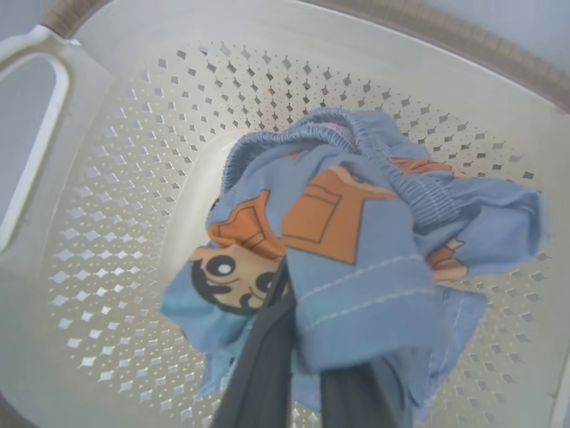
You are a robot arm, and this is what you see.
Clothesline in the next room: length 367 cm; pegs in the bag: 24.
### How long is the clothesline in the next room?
The clothesline in the next room is 367 cm long.

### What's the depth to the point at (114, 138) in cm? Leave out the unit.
18.3

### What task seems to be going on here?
Handling clothing in a laundry basket

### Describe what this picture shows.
A dark gripper is at a crumpled blue piece of clothing with orange patches and a cartoon face print, inside a white plastic basket with small holes.

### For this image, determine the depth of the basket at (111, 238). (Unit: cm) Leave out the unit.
20.4

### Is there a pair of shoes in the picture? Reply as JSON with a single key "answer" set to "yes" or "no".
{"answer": "no"}

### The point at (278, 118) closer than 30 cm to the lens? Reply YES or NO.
YES

